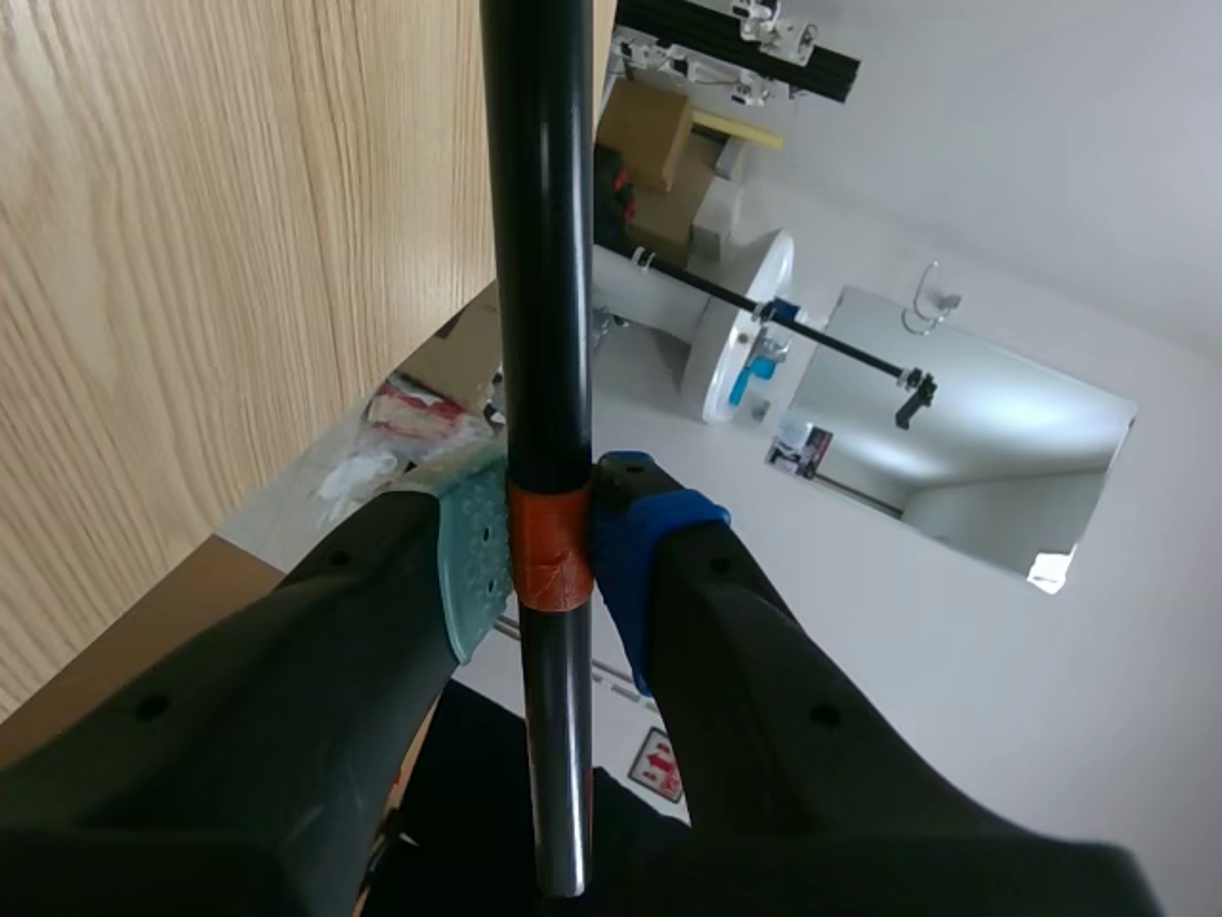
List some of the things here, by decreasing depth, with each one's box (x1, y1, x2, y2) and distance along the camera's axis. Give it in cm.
1. cardboard box: [628, 136, 720, 267]; 213.7 cm
2. wall mirror: [768, 287, 1136, 592]; 212.9 cm
3. cardboard box: [598, 80, 693, 193]; 196.4 cm
4. cardboard box: [399, 283, 502, 415]; 182.7 cm
5. clear plastic bag: [315, 374, 495, 525]; 181.6 cm

